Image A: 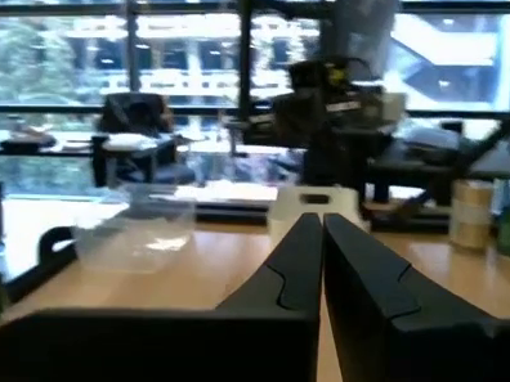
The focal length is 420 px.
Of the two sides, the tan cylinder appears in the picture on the right.
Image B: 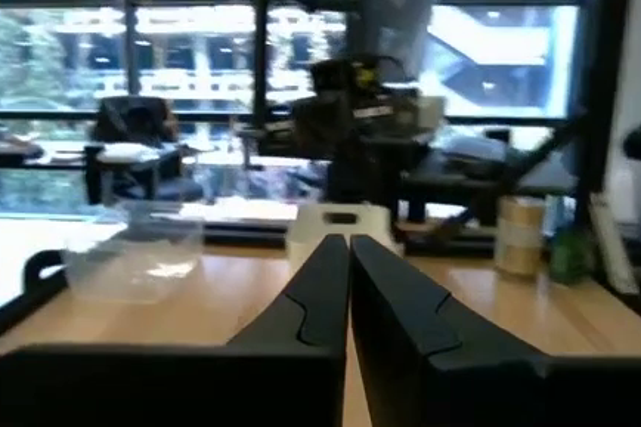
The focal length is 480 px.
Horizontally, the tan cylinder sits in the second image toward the right.
